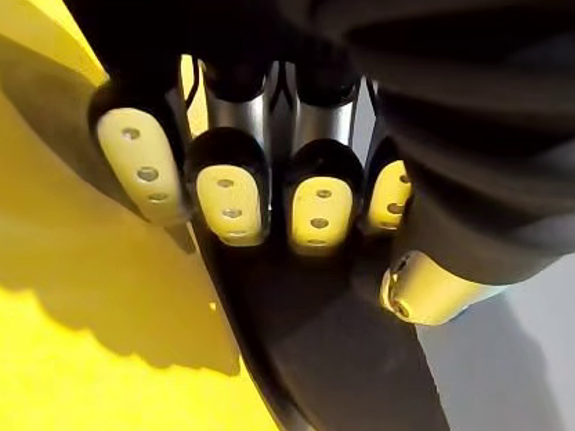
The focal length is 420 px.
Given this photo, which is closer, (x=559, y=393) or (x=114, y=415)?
(x=114, y=415)

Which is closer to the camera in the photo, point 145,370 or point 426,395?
point 145,370

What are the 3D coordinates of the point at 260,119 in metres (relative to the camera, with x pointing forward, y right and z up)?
(0.122, -0.007, 0.026)

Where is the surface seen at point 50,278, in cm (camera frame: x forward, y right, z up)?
(8.4, -4.5, -1.3)

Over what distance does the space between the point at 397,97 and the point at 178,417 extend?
0.296ft

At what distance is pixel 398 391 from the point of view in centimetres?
12.8

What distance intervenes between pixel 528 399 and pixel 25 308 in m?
0.75

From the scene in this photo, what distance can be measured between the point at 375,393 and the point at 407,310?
4.4 cm

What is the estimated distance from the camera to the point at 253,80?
4.30 inches

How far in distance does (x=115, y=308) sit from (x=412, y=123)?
76mm

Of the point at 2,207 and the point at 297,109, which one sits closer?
the point at 2,207

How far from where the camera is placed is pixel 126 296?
10.0cm

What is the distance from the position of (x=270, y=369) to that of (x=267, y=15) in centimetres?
9.8

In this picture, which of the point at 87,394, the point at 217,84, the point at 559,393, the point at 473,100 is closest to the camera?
the point at 473,100

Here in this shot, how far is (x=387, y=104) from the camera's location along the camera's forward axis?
0.209 ft

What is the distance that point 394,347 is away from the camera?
0.12m

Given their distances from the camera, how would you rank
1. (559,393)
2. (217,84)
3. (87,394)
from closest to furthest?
(87,394) → (217,84) → (559,393)

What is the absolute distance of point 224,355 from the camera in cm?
11.6

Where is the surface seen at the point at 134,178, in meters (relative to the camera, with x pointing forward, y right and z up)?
(0.106, -0.036, 0.008)

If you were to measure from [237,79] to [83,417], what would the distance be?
0.265 ft

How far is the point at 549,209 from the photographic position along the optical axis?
0.194 feet

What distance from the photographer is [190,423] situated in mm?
102

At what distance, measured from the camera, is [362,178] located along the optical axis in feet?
0.35
